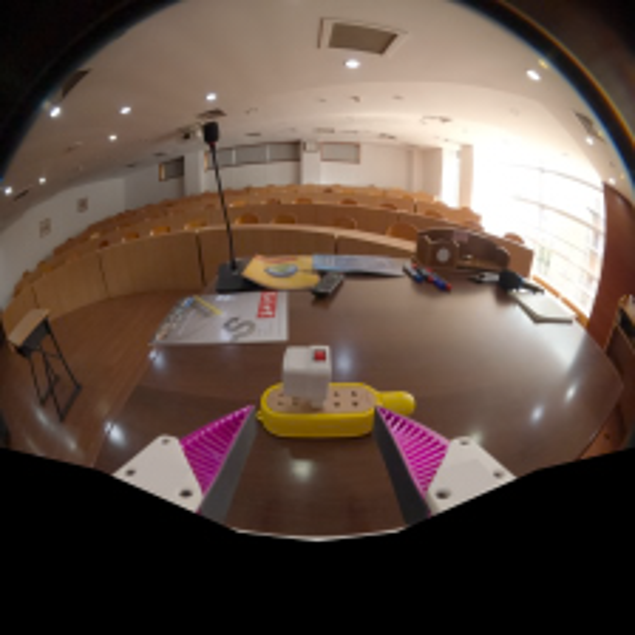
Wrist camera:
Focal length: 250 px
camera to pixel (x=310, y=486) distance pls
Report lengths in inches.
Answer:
8.1in, roughly.
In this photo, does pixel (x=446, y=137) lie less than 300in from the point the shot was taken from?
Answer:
Yes
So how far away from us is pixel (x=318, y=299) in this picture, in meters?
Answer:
Close to 0.579m.
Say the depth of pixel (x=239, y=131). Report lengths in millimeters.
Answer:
3914mm or so.
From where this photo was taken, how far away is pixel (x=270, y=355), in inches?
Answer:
Approximately 15.6in.
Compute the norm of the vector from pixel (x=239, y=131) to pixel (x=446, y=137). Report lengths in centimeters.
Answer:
The distance is about 441.2cm.
